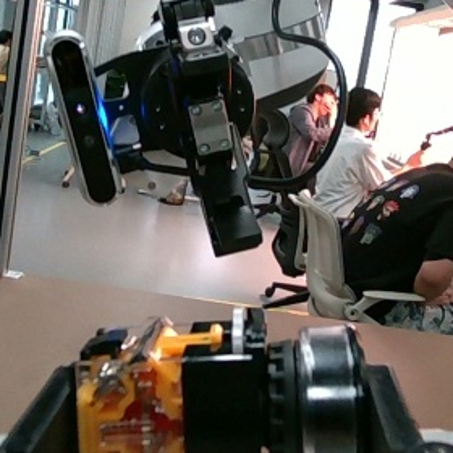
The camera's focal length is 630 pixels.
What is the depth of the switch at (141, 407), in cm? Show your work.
Actual size ≈ 2.5 cm
Edge pixels: (77, 390), (183, 418)
Size in pixels = √((183 - 77)² + (418 - 390)²) = 110 px
Depth = focal length × actual size / size in pixels = 630 × 2.5 / 110 = 14.3 cm
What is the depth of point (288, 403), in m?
0.142
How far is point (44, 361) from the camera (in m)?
1.007
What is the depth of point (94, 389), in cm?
14.0
